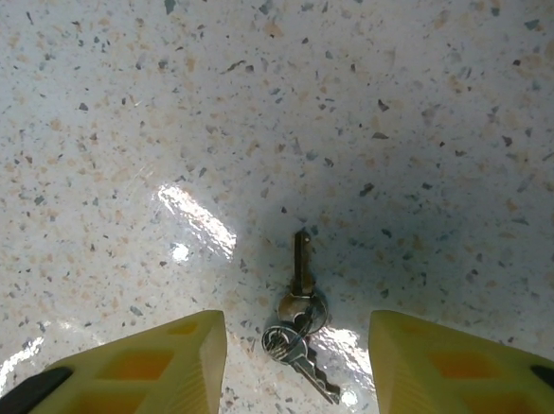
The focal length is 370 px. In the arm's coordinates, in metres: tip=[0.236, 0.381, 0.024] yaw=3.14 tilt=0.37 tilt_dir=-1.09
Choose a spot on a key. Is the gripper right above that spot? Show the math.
Key: at (300, 258)
Going straight down, the gripper lands at: (304, 307)
Error right in the image ≈ -0.001 m
Error up in the image ≈ 0.014 m
Image right, in the arm's axes = (cos(yaw), sin(yaw)) = (cos(3.14), sin(3.14)) = (-1.000, 0.002)
Image up, in the arm's axes = (-sin(yaw), cos(yaw)) = (-0.002, -1.000)
Move = error right × image right + error up × image up = -0.001 × (-1.000, 0.002) + 0.014 × (-0.002, -1.000) = (0.001, -0.014) m
Target = tip + move = (0.236, 0.381) + (0.001, -0.014) = (0.237, 0.367) m
Distance to move = √(0.001² + (-0.014)²) = 0.014 m
Lined up (within 0.02 m)? 0.014 < 0.02, so yes
